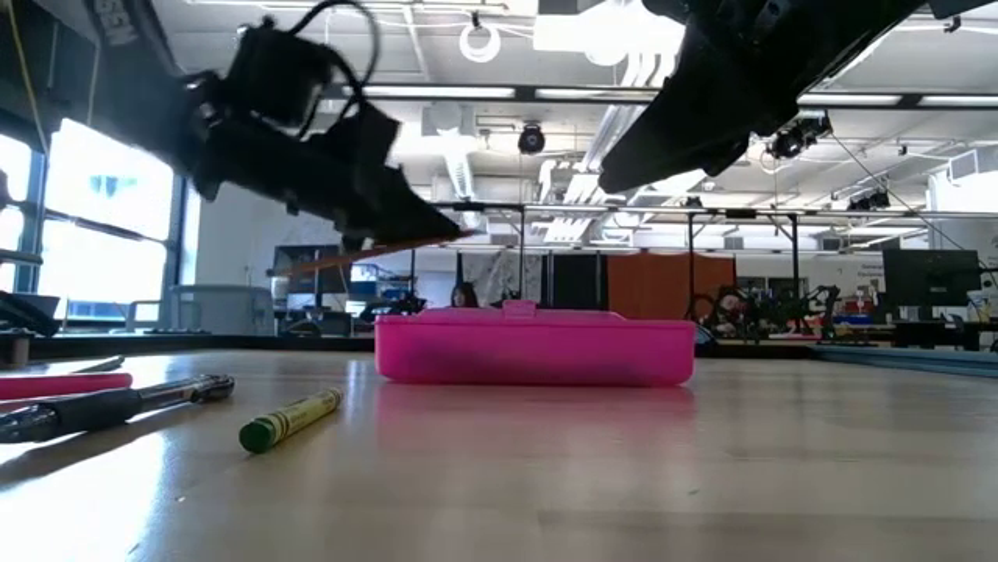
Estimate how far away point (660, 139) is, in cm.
25.3
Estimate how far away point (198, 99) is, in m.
0.389
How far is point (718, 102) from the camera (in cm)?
24.7
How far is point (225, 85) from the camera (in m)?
0.408
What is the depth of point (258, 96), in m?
0.406
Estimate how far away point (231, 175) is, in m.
0.409
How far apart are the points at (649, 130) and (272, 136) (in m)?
0.305
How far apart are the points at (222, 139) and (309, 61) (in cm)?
9.8
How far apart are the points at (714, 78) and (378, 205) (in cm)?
27.1
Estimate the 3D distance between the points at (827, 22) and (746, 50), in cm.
5.1
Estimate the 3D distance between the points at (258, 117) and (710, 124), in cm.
37.2
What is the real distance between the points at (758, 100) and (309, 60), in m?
0.355
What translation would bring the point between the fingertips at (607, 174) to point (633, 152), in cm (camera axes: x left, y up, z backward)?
-0.9, 0.7, 2.0
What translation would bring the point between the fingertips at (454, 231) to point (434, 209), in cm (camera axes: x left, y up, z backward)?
1.7, 1.8, 1.6
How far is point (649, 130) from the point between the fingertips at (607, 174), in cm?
3.3
